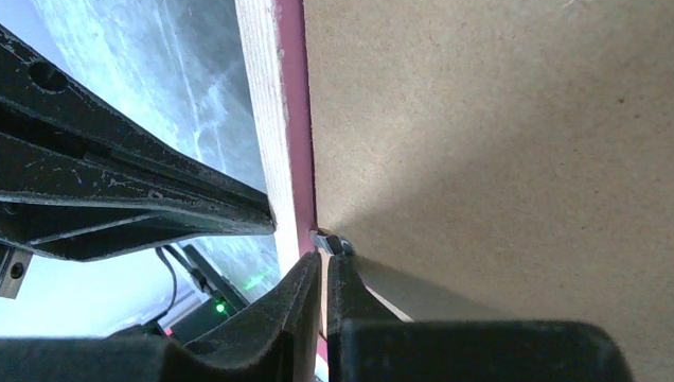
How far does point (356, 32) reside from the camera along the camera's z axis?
0.088 metres

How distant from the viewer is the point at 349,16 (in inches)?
3.42

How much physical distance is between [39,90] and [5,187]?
0.027m

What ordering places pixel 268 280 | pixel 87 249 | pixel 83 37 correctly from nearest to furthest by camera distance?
pixel 87 249, pixel 268 280, pixel 83 37

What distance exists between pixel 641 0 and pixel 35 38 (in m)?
0.590

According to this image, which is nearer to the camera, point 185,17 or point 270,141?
point 270,141

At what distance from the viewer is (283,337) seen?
79 millimetres

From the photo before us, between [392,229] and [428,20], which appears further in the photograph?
[392,229]

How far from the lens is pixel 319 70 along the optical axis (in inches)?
4.11

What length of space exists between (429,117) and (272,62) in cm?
4.2

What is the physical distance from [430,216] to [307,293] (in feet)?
0.114

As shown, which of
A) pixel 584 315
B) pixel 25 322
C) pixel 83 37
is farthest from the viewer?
pixel 25 322

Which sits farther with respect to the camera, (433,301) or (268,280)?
(268,280)

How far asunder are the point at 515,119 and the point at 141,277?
77.8 cm

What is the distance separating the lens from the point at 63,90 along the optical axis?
129 mm

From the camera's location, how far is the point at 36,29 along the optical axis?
0.493 m

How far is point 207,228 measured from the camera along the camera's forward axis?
166 mm

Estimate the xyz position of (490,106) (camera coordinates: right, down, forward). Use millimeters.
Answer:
(24, -13, 72)

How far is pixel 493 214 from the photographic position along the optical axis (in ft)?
0.277

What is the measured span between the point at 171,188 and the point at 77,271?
2.063 feet

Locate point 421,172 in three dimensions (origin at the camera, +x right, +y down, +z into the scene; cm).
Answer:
(1.7, -0.4, 9.5)

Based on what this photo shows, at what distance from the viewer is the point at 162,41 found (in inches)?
8.58

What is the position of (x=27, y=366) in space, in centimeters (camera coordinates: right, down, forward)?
(-2.2, 1.2, 3.2)
